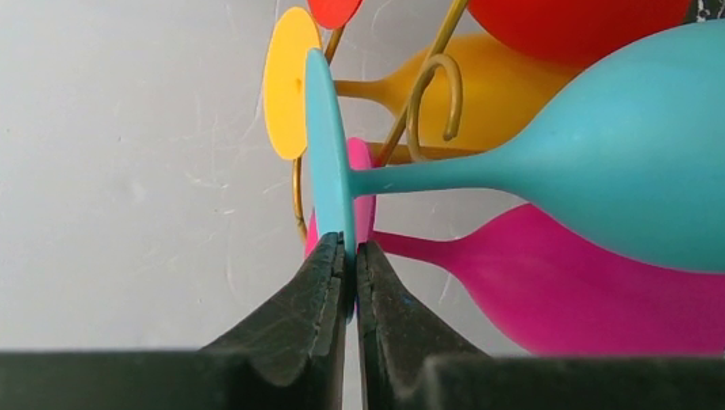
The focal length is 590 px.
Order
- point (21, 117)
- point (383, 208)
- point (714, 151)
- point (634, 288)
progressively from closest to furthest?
1. point (714, 151)
2. point (634, 288)
3. point (21, 117)
4. point (383, 208)

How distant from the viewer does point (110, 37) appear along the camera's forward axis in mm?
408

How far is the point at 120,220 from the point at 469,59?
27.3 cm

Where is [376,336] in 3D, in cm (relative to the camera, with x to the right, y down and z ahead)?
(0.2, 1.8, 8.4)

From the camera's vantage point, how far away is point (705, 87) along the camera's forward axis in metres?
0.149

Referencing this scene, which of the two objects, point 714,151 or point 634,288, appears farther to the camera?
point 634,288

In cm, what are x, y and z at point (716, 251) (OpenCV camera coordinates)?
(9.6, 1.3, 15.9)

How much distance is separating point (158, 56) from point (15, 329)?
0.702ft

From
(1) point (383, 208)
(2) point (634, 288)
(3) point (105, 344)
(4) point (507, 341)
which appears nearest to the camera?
(2) point (634, 288)

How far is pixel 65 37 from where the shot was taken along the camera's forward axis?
1.307 feet

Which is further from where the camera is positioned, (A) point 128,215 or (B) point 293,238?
(B) point 293,238

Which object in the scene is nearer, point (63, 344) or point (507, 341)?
point (63, 344)

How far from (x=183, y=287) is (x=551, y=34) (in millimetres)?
314

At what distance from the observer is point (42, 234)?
0.405m

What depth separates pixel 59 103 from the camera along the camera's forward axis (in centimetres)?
40.1

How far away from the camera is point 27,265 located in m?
0.403

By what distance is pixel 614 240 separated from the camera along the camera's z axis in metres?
0.165

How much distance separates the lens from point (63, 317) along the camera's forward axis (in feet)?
1.356

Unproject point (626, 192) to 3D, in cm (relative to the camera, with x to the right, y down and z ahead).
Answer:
(6.9, -0.3, 15.4)

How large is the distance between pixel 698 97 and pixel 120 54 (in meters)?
0.377

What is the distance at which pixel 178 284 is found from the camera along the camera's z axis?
44.0 centimetres

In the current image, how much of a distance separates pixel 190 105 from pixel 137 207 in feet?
0.275

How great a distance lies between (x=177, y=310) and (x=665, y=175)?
0.372 m
